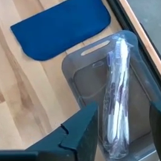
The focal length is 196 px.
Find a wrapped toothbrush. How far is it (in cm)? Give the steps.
Pixel: (116, 91)
Endpoints: (115, 159), (116, 36)
Apparent size = √((116 - 115)² + (159 - 36)²) = 123 px
True size ≈ 20.2 cm
Depth = focal length × true size / apparent size = 196 × 20.2 / 123 = 32.2 cm
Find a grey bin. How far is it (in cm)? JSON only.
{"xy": [84, 79], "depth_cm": 38.7}
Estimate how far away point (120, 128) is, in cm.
32.0
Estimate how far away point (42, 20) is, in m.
0.407
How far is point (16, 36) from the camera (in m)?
0.395
